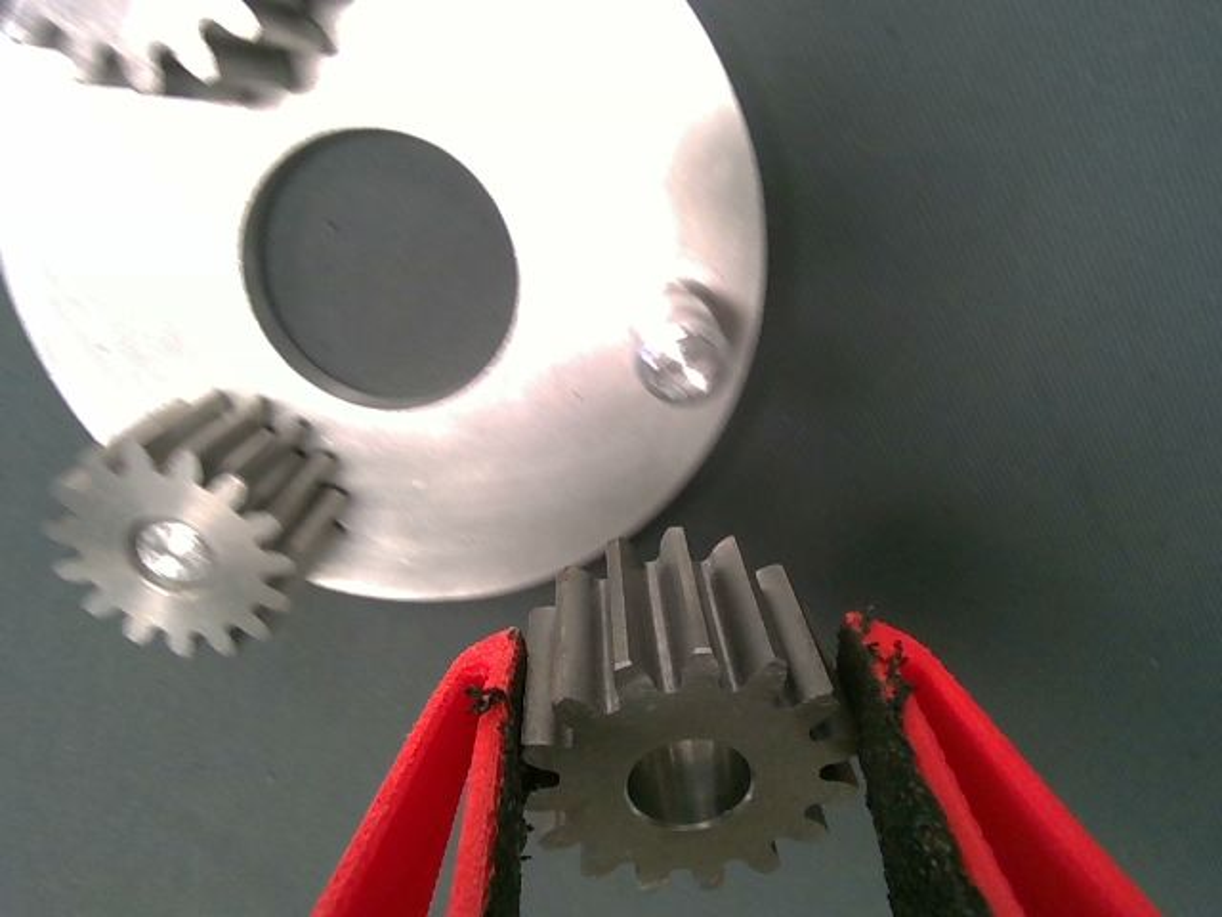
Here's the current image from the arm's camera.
Query: Which side is the larger gear at 690,730 on compared to the smaller gear at 205,507 in the image, right or left?
Result: Right
Query: Thinking about the larger gear at 690,730, would the round metal plate at 592,113 need to go farther away from the camera or closer to the camera to end up in the same spot?
Result: Closer
Query: In terms of the image's left and right, which way does the smaller gear at 205,507 go to reach the round metal plate at 592,113?
Result: Right
Query: Is the smaller gear at 205,507 narrow enough to be grasped by fingers that can open only to 0.08 m? True or false?
Result: True
Query: Is the larger gear at 690,730 less than 0.022 m in width? True or false?
Result: False
Query: Should the round metal plate at 592,113 go down or up in the frame in order to reach the larger gear at 690,730?
Result: Down
Query: In this photo, which way must the round metal plate at 592,113 travel vertically to reach the smaller gear at 205,507: up or down?
Result: Down
